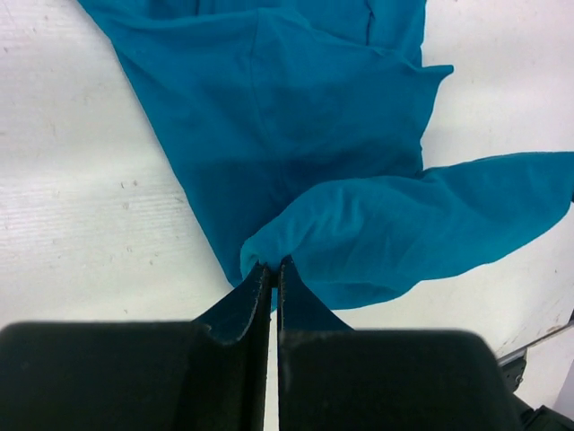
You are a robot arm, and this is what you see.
<question>camera-to-point at (282, 105) minus camera-to-point at (148, 78) in inches?</question>
<answer>approximately 1.8 inches</answer>
<question>As seen in the photo, which lies farther from the camera: the point at (402, 336) or the point at (4, 139)?</question>
<answer>the point at (4, 139)</answer>
<question>Tell me: the point at (37, 118) or the point at (302, 130), which is nearer the camera?</question>
<answer>the point at (37, 118)</answer>
<question>What's the depth to the point at (32, 234) in inches?</question>
<answer>approximately 8.1 inches</answer>
<question>Kindly provide the distance between the point at (282, 105) and the point at (148, 78). (Unit: inches)</question>
<answer>approximately 3.5 inches</answer>
